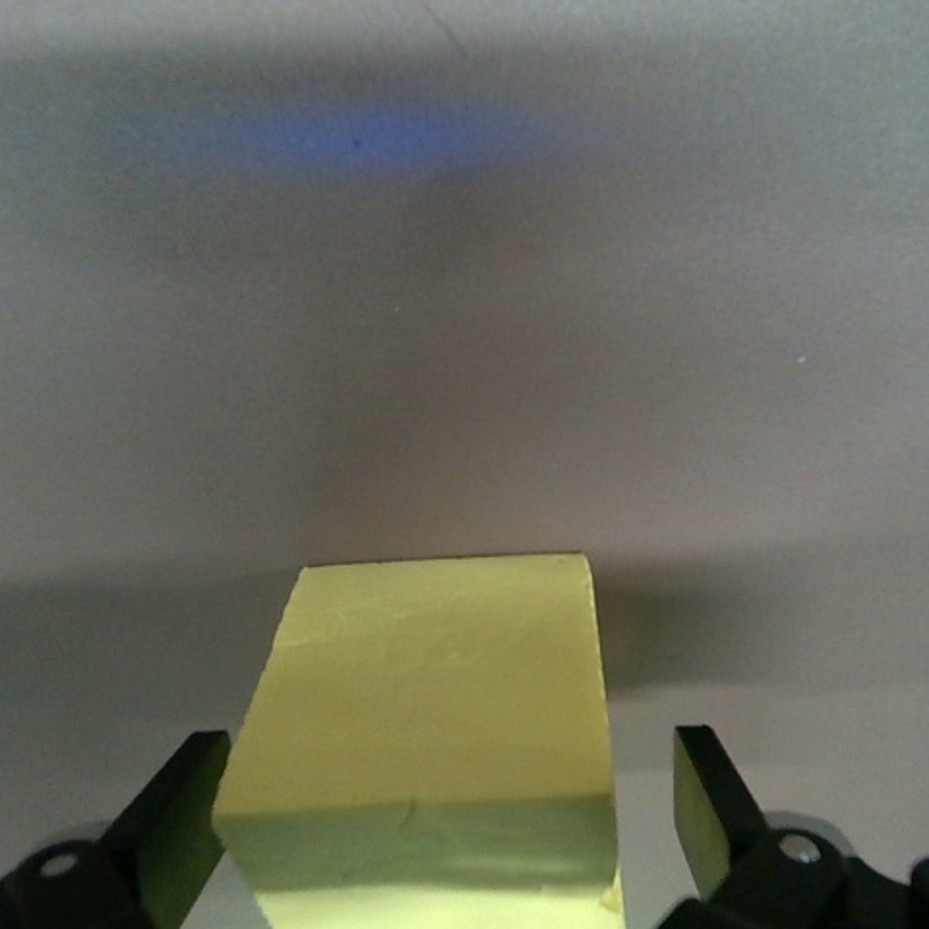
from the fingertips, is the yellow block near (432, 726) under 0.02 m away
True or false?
False
